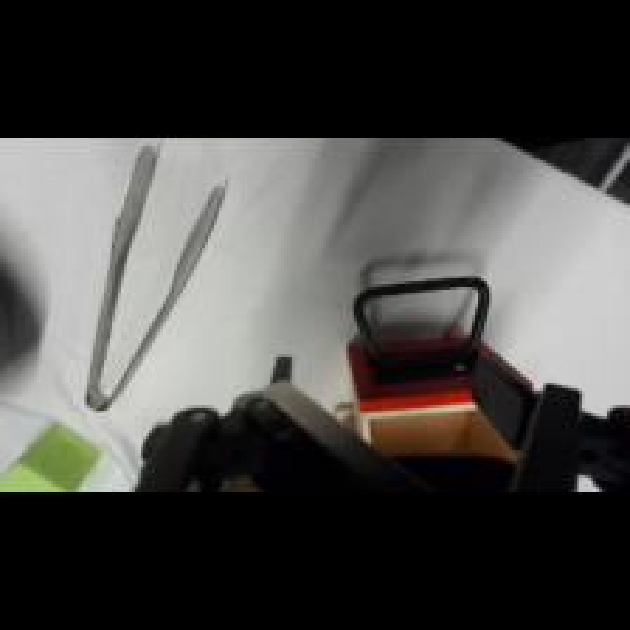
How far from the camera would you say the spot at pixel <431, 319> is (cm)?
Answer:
around 30.5 cm
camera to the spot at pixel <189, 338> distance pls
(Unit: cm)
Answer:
around 30.6 cm
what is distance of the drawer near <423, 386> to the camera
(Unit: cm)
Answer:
around 24.3 cm
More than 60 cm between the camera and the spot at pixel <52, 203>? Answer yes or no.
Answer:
no
